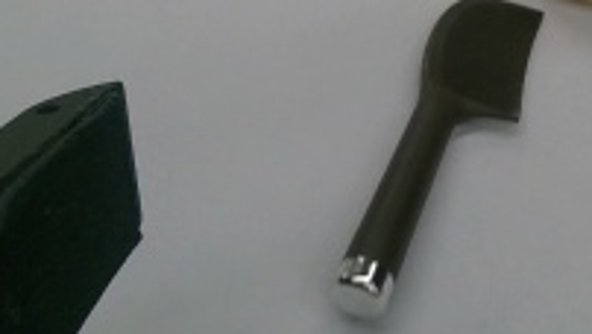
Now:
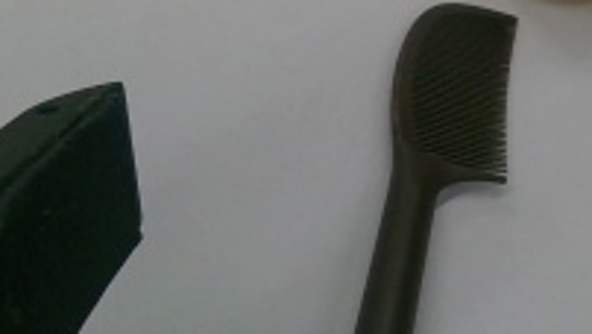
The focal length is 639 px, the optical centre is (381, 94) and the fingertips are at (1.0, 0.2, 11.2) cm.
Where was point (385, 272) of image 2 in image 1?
[401, 159]
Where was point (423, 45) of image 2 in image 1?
[455, 20]
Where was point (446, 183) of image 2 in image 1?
[465, 117]
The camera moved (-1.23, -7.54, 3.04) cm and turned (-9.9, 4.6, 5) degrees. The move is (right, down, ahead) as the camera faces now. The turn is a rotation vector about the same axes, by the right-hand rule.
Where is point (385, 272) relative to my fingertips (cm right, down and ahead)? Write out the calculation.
In image 1: (401, 159)
Lens distortion: small
Corrected for the turn = (401, 159) rotated by (9.9, -4.6, -5) degrees = (350, 49)
Shift in y = 49 - 272 = -223 px
Pixels from centre = 49 - 94 = -45 px
Depth = (focal length * move down - pixels from centre * move ahead) / shift = (639 * (-7.54) - (-45) * 3.04) / (-223) = (-4818.06 - (-136.8)) / (-223) = -4681.26 / (-223) = 21.0 cm
Right of the camera = (x - centre x) * depth / focal length = (385 - 381) * 21.0 / 639 = 0.1 cm
Down from the camera = (y - centre y) * depth / focal length = (272 - 94) * 21.0 / 639 = 5.8 cm
From the fingertips = (right, down, depth) - fingertips = (0.1, 5.8, 21.0) - (1.0, 0.2, 11.2) = (-0.9, 5.6, 9.8) cm
If I closed now, would that point be between the fingertips? no
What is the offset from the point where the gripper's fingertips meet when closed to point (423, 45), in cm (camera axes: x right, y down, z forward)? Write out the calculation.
In image 1: (455, 20)
Lens distortion: small
Corrected for the turn = (455, 20) rotated by (9.9, -4.6, -5) degrees = (393, -99)
Shift in y = -99 - 45 = -144 px
Pixels from centre = -99 - 94 = -193 px
Depth = (focal length * move down - pixels from centre * move ahead) / shift = (639 * (-7.54) - (-193) * 3.04) / (-144) = (-4818.06 - (-586.72)) / (-144) = -4231.34 / (-144) = 29.4 cm
Right of the camera = (x - centre x) * depth / focal length = (423 - 381) * 29.4 / 639 = 1.9 cm
Down from the camera = (y - centre y) * depth / focal length = (45 - 94) * 29.4 / 639 = -2.3 cm
From the fingertips = (right, down, depth) - fingertips = (1.9, -2.3, 29.4) - (1.0, 0.2, 11.2) = (0.9, -2.5, 18.2) cm
If I closed now, would that point be between the fingertips? no
